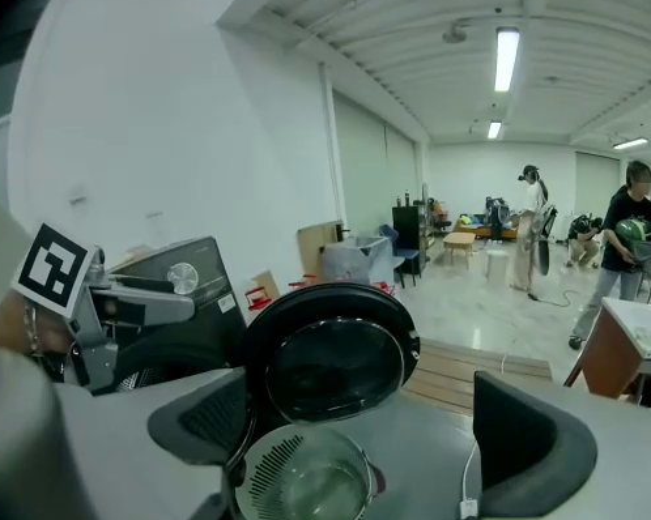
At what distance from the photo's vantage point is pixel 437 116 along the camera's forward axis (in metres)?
3.25

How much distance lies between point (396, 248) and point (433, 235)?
2.79 metres

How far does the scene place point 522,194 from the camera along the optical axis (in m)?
3.44

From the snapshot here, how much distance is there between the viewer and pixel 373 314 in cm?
41.1

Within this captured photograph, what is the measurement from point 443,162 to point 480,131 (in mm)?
1332

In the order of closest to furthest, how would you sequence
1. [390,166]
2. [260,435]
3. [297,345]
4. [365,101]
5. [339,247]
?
[297,345], [260,435], [339,247], [365,101], [390,166]

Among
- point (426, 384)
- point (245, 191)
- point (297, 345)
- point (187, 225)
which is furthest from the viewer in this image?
point (245, 191)

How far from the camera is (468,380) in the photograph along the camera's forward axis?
81.0 centimetres

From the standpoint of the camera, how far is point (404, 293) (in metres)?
2.38

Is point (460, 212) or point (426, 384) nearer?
point (426, 384)

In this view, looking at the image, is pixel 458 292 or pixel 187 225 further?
pixel 458 292

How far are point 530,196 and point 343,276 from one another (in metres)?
2.32

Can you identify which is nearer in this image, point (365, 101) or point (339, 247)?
point (339, 247)

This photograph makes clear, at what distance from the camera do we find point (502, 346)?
1.11m

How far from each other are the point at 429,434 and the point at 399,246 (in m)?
2.64

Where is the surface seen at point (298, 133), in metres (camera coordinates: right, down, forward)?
(-0.260, -1.109, 1.615)

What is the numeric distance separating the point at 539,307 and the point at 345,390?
98.82 inches

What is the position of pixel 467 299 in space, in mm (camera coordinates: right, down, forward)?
(1668, 452, 1924)

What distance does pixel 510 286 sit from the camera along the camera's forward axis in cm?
195.5

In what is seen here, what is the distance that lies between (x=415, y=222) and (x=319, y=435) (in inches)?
109.39

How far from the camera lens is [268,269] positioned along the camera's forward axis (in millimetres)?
1497

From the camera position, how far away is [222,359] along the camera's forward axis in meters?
0.44

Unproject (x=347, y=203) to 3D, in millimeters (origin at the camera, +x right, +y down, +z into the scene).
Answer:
(265, -734, 2489)
